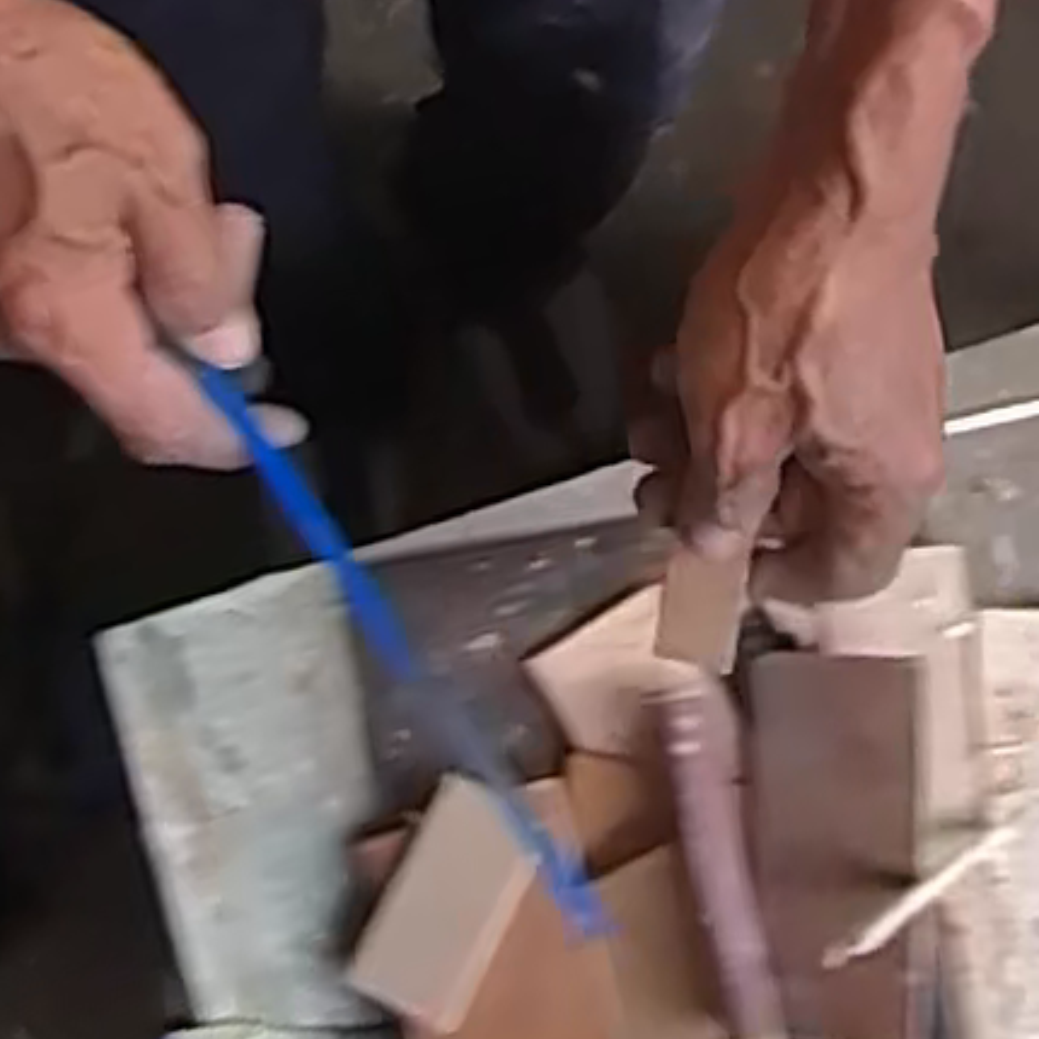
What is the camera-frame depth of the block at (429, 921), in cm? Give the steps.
Opposite edges: (494, 800), (388, 1011)
Physical size parallel to the image plane ≈ 7.0 cm
Size in pixels = √((494 − 388)² + (1011 − 800)²) = 236 px
Focal length ≈ 1620 px
Depth = focal length × physical size / size in pixels = 1620 × 7.0 / 236 = 48.1 cm
